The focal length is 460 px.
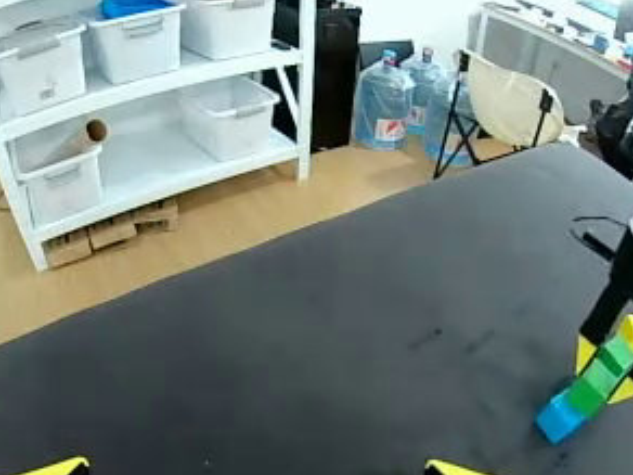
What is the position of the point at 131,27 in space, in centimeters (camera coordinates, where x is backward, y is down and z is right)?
(-116.2, -63.6, -51.3)

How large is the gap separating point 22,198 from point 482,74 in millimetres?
1647

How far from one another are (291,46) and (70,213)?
0.985 meters

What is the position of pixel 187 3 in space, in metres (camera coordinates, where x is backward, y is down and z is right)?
(-1.338, -0.794, -0.396)

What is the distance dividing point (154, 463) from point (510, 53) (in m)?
3.185

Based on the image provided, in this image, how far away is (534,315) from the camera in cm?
43.3

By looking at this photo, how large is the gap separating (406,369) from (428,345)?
0.036 meters

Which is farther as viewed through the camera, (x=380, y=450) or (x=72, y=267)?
(x=72, y=267)

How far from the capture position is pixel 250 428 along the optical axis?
0.313 m

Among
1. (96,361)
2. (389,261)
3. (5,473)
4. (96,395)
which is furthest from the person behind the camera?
(389,261)

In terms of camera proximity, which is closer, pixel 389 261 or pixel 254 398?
pixel 254 398

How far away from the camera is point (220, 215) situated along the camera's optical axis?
65.72 inches

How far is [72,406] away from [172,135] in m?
1.624

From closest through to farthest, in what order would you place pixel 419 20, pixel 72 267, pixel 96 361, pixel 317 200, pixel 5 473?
1. pixel 5 473
2. pixel 96 361
3. pixel 72 267
4. pixel 317 200
5. pixel 419 20

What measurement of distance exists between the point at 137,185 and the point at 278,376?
4.339 ft

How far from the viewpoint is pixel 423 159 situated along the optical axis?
2122 mm

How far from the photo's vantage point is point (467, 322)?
1.368ft

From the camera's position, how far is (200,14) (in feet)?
4.344

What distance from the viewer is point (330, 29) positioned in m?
1.718

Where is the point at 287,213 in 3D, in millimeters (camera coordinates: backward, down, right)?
(-1707, -90, -108)

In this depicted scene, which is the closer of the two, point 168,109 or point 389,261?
point 389,261

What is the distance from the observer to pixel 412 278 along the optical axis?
457 mm

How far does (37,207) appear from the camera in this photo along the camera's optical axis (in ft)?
4.264
